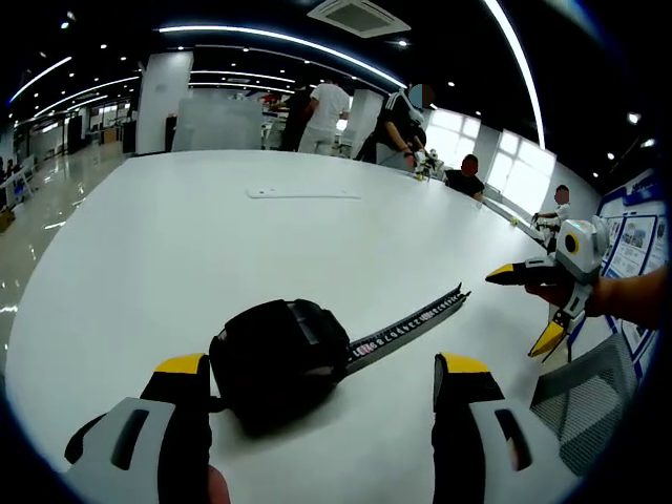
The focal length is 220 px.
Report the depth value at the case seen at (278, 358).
It's about 94 mm away.
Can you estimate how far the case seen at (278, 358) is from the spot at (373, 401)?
121 mm
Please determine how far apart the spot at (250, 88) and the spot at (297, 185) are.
Roughly 6690 mm in a straight line.
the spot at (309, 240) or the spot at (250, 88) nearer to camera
Pretty sure it's the spot at (309, 240).
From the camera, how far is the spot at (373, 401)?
It's about 162 mm away.
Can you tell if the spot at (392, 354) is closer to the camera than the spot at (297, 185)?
Yes
